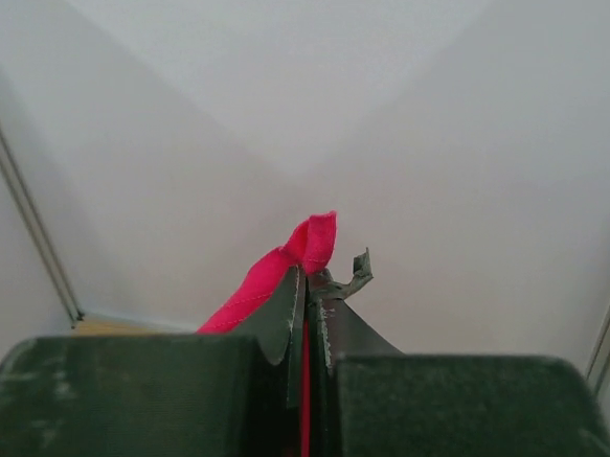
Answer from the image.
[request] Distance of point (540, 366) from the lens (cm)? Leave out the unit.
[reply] 3.3
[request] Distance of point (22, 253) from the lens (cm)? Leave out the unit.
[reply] 94.7
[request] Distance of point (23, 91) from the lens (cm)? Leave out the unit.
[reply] 80.1
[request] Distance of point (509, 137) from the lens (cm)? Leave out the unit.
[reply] 58.6
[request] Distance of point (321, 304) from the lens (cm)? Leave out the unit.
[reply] 10.6
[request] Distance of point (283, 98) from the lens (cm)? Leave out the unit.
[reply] 65.8
